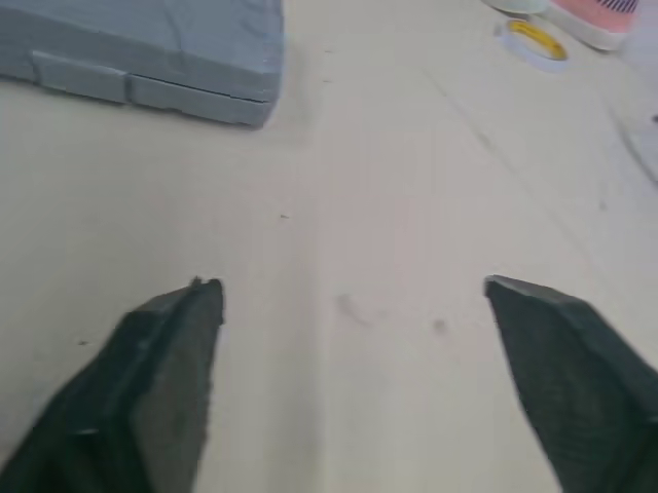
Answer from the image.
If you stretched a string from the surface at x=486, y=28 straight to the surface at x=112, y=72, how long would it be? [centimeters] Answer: Approx. 43.3 centimeters.
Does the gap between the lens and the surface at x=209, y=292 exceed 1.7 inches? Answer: Yes.
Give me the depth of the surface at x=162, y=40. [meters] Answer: Approx. 0.201 meters.
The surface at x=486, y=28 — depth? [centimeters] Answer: Approx. 47.4 centimeters.
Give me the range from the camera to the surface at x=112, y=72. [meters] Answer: Approx. 0.205 meters.
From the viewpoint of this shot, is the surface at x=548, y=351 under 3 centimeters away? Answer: No.
